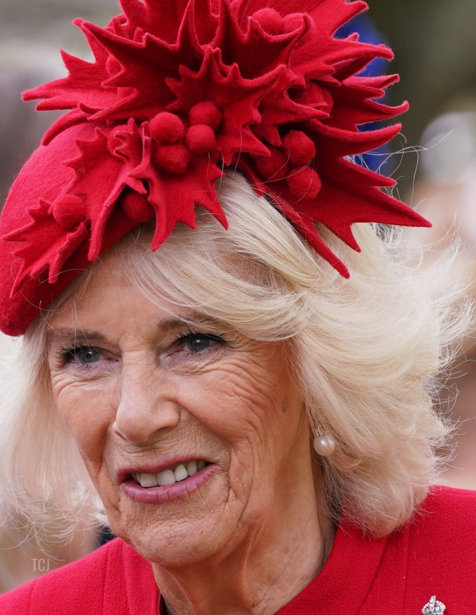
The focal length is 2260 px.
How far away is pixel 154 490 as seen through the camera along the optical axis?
4.50 m

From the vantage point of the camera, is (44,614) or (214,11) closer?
(214,11)

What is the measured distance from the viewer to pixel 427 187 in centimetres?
1290

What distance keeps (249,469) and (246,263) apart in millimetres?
425

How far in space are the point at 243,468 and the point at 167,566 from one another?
0.27 m

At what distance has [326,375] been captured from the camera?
4677 millimetres

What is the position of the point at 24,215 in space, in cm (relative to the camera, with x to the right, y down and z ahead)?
(-43, -19, 459)

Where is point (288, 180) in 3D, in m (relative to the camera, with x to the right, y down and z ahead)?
(0.10, -0.25, 4.44)

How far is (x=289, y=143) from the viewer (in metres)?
4.35

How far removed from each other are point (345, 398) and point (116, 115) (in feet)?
2.88

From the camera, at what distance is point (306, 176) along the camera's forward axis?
4402 millimetres

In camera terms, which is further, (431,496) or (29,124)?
(29,124)

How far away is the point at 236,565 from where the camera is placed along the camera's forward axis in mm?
4809

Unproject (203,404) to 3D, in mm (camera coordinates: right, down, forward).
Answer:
(-68, 190, 4436)

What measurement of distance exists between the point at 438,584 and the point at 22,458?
47.9 inches

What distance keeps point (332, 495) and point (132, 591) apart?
55 centimetres

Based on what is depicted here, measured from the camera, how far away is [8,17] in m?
17.9

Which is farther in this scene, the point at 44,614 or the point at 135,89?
the point at 44,614

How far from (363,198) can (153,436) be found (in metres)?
0.63

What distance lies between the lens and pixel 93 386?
182 inches

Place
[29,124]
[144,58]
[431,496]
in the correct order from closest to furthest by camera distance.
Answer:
[144,58], [431,496], [29,124]

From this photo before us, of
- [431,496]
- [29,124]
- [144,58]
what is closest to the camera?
[144,58]

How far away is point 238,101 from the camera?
4284 millimetres
